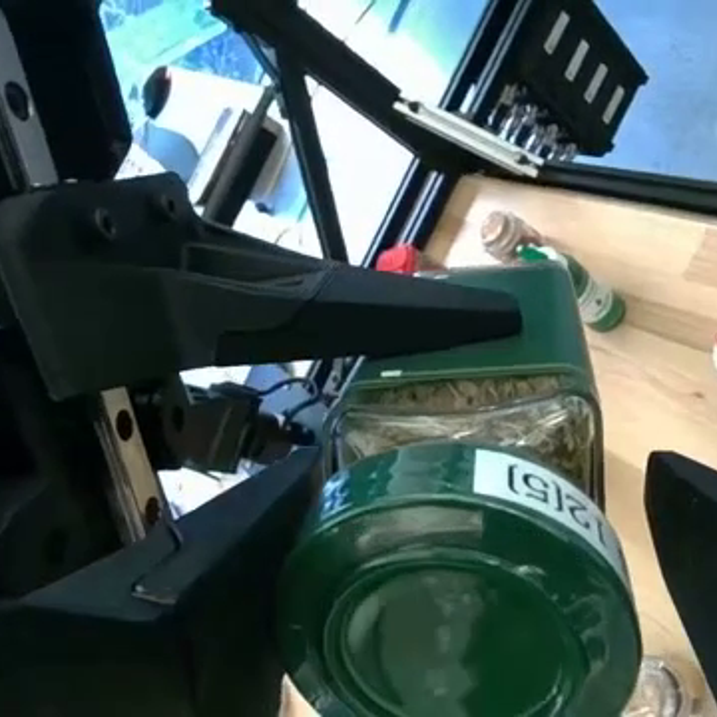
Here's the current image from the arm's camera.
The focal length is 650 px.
On a slide of this picture viewed from its reverse side, which way from the green bottle at <602, 307> is the green-capped spice jar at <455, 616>, right or left? -> right
If this photo were printed on clear film and viewed from the back, would the green-capped spice jar be on the left or right of the green bottle at <602, 307>? -> right
First claim: the green-capped spice jar is not nearer the camera than the green bottle at <602, 307>. Second claim: the green bottle at <602, 307> is not nearer the camera than the green-capped spice jar. Which is accurate, the second claim or the first claim? -> the second claim
Sweeping a ruler's edge bottom-to-top across the picture, which object does it meet first, the green-capped spice jar or the green bottle at <602, 307>? -> the green-capped spice jar
